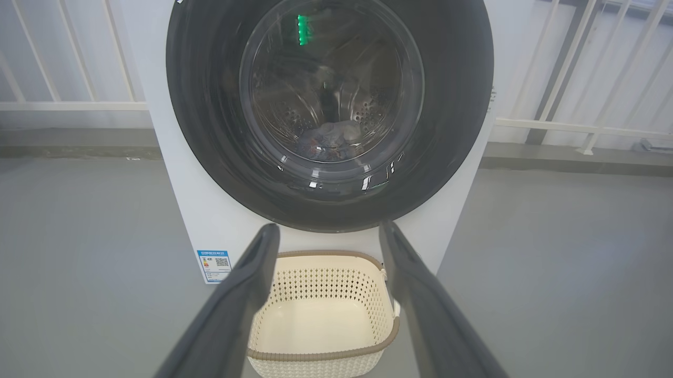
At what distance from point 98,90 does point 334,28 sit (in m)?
1.18

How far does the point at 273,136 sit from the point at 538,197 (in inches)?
47.92

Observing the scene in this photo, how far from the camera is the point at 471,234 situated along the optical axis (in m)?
0.87

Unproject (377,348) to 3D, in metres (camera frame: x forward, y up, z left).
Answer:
(0.385, -0.249, -0.061)

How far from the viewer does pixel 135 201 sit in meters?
0.87

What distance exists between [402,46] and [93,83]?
1272mm

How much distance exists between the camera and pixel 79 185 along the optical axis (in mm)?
917

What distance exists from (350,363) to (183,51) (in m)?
0.51

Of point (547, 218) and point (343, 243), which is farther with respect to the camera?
point (547, 218)

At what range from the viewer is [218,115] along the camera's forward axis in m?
0.40

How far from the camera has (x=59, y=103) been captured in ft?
3.35

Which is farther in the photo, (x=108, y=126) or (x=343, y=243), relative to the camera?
(x=108, y=126)

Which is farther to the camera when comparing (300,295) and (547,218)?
(547,218)

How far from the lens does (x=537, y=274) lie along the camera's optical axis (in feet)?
2.36

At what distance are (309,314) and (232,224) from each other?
0.27m

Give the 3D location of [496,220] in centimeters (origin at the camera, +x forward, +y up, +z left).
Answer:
(94.8, -13.8, -58.9)

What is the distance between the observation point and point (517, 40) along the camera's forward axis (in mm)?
384

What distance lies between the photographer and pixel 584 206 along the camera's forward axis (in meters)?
1.07

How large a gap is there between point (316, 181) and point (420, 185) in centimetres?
18.8

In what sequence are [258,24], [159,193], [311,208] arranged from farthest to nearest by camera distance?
[159,193] > [311,208] > [258,24]

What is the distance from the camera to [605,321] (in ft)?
1.92

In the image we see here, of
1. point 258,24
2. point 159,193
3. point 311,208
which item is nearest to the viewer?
point 258,24

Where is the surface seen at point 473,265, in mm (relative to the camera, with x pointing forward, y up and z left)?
(740, -237, -394)
